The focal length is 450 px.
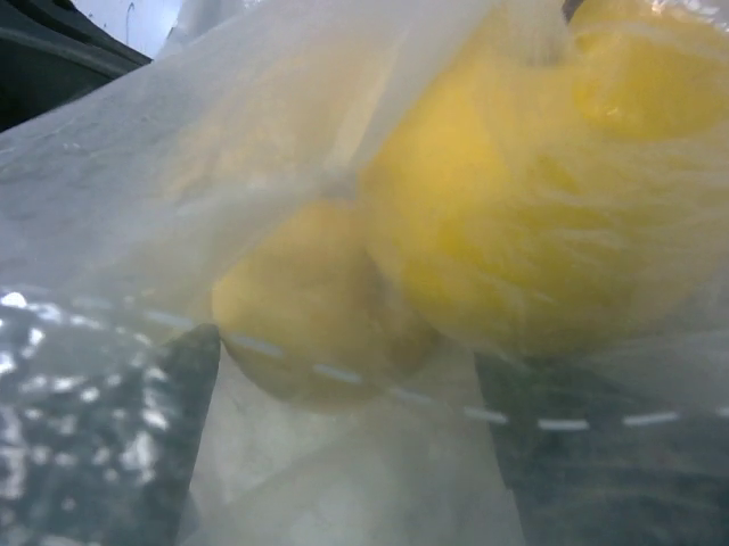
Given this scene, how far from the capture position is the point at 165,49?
1.473 feet

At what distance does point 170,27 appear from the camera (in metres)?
0.448

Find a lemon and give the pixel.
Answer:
(302, 307)
